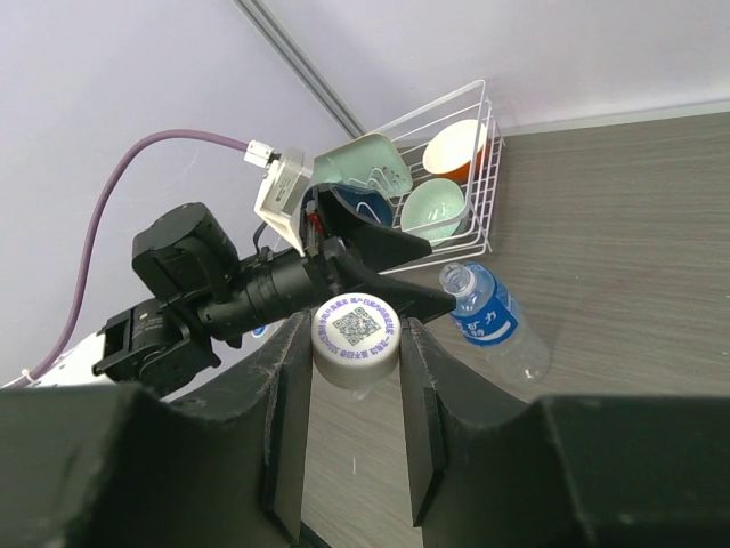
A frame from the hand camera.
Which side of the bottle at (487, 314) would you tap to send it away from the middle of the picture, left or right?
left
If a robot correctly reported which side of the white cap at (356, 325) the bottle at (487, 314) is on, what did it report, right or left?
right
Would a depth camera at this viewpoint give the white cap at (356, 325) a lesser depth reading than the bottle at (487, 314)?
yes
